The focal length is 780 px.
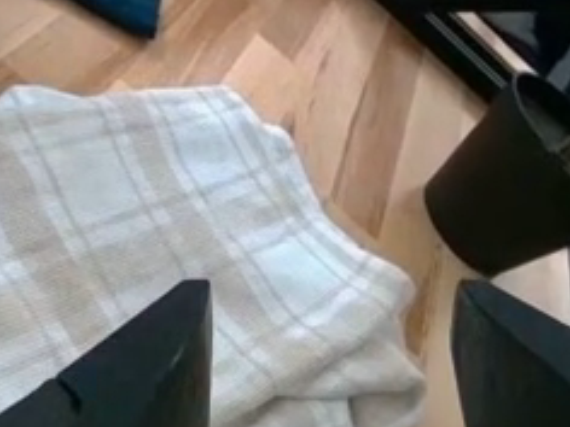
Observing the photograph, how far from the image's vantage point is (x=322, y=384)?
34.4 centimetres

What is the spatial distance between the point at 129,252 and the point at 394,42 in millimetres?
434

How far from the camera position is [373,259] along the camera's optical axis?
39.6 cm

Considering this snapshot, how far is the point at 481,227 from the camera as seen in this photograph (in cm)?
51.4

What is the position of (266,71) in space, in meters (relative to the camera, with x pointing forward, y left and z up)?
(0.509, 0.012, 0.093)

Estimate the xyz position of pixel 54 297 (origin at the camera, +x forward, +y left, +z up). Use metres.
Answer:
(0.275, 0.081, -0.030)

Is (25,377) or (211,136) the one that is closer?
(25,377)

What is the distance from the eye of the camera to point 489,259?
527 mm

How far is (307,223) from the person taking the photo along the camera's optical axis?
15.96 inches

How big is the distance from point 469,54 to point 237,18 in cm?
29.1

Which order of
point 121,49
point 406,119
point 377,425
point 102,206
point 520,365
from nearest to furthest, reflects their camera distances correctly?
point 520,365 < point 102,206 < point 377,425 < point 121,49 < point 406,119

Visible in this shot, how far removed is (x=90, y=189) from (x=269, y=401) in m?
0.113

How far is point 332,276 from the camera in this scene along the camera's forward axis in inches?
15.10

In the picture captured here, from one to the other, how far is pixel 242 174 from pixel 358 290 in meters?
0.081

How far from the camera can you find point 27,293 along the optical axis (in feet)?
0.877

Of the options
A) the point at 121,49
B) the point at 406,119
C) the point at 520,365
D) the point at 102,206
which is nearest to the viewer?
the point at 520,365

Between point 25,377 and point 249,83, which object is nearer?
point 25,377

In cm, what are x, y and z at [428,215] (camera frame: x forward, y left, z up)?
(53.9, -9.9, -0.1)

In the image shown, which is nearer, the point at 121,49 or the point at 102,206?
the point at 102,206

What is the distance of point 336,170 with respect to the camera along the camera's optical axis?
1.619 feet

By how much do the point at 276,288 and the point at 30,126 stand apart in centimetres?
13.1

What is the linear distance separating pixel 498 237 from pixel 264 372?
243mm

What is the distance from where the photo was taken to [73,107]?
1.072ft
